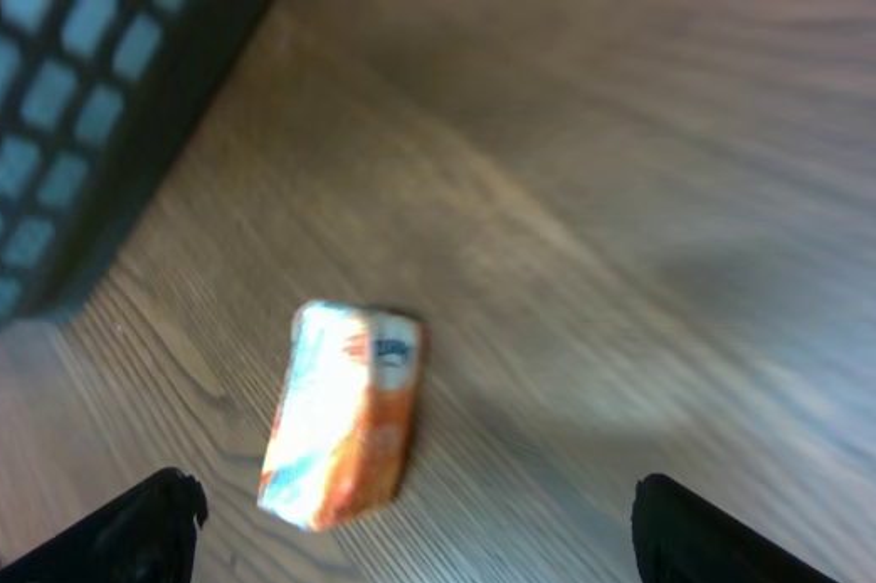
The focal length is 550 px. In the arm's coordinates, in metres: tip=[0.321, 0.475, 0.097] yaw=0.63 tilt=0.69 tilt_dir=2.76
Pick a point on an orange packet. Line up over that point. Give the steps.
Orange packet: pixel (340, 430)
Spot straight below the gripper: (552, 439)
Gap right in the picture ≈ -0.059 m
Gap up in the picture ≈ 0.004 m
Picture right, in the arm's axes = (cos(yaw), sin(yaw)) = (cos(0.63), sin(0.63)) = (0.808, 0.589)
Picture up, in the arm's axes = (-sin(yaw), cos(yaw)) = (-0.589, 0.808)
Move = gap right × picture right + gap up × picture up = -0.059 × (0.808, 0.589) + 0.004 × (-0.589, 0.808) = (-0.050, -0.032) m
Target = tip + move = (0.321, 0.475) + (-0.050, -0.032) = (0.271, 0.443) m
Length of the move = √((-0.050)² + (-0.032)²) = 0.059 m
Lined up before moving (within 0.02 m)? 0.059 ≥ 0.02, so no
